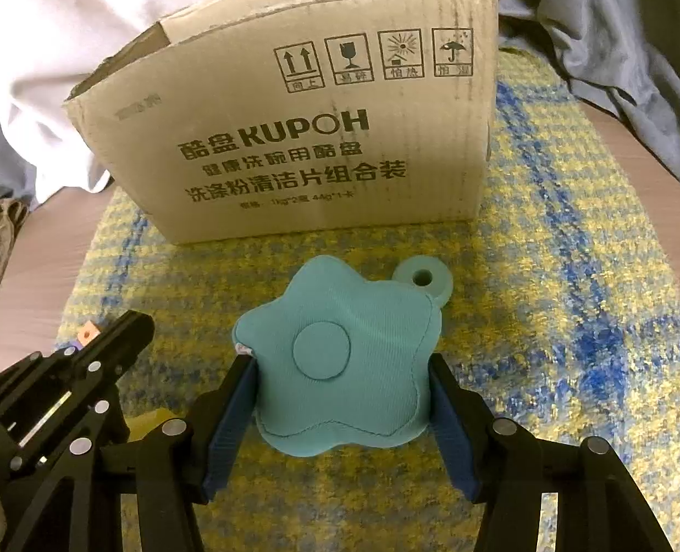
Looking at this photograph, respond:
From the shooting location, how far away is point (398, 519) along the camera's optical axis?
132 millimetres

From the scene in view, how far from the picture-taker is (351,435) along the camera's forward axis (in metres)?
0.10

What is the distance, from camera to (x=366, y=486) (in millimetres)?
144

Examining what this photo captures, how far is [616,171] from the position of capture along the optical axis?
204 mm

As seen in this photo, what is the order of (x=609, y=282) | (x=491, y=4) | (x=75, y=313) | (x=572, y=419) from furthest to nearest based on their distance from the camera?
(x=75, y=313) > (x=609, y=282) > (x=572, y=419) > (x=491, y=4)

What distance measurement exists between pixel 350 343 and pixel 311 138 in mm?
102

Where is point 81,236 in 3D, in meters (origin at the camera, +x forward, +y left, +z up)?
(0.316, 0.306, 0.047)

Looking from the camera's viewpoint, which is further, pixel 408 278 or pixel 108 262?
pixel 108 262

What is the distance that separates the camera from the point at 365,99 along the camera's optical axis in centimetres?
13.5

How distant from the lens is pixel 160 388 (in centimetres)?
19.3

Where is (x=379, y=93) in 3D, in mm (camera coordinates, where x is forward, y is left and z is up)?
(132, -17, 79)

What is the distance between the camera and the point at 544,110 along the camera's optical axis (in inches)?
10.08

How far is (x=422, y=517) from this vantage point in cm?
13.0

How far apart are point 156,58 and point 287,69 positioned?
61mm

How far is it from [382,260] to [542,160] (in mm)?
159

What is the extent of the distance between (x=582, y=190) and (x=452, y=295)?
14.2 centimetres

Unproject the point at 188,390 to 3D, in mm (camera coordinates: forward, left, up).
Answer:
(190, 95, -72)

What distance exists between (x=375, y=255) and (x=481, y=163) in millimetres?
86

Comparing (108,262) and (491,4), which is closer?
(491,4)

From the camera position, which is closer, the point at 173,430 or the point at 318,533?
the point at 173,430

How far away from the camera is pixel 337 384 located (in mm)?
107

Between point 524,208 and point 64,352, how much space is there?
0.974 ft

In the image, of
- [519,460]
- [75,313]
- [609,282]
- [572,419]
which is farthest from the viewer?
[75,313]
